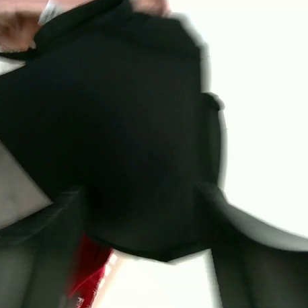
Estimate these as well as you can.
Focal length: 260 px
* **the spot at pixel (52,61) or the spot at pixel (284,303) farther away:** The spot at pixel (52,61)
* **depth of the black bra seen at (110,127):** 153mm
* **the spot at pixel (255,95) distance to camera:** 456mm
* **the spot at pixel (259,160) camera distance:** 463mm
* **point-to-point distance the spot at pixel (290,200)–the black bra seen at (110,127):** 468mm
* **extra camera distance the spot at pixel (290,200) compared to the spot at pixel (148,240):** 362mm
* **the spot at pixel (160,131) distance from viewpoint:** 161mm
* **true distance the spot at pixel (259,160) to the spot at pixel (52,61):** 401mm
